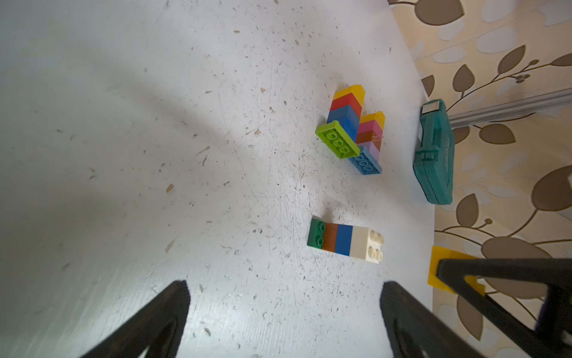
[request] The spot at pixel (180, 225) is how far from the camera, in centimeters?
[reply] around 15.0 centimeters
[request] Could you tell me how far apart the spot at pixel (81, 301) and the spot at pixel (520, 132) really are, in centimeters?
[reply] around 104.7 centimeters
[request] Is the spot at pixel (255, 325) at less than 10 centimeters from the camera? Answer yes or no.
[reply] no
